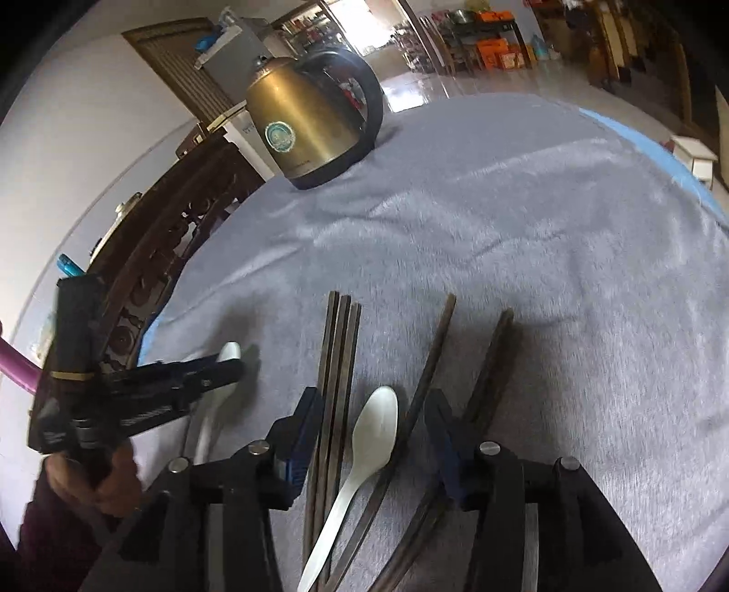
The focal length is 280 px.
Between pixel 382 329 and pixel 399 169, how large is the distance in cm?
21.4

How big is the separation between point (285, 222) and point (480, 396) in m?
0.329

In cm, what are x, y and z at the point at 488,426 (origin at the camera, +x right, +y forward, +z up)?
(5.8, 12.2, -5.2)

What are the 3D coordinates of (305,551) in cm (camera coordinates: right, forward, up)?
(-3.8, 12.3, -13.8)

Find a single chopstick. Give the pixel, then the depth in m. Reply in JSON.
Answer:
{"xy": [438, 355], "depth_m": 0.156}

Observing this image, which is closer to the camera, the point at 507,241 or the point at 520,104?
the point at 507,241

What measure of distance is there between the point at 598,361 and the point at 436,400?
90 mm

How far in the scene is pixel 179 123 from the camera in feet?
4.574

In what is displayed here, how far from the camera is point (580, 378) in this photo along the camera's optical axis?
10.8 cm

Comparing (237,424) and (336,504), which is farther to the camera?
(237,424)

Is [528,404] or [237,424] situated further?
[237,424]

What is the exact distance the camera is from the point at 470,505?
0.067 m

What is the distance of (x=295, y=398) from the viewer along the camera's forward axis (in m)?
0.187

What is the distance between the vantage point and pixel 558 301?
13.3 cm

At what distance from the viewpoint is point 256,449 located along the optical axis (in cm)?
7.9

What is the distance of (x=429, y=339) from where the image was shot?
0.536 feet

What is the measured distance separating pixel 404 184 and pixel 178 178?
0.630 m

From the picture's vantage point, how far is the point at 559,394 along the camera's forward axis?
0.111 metres
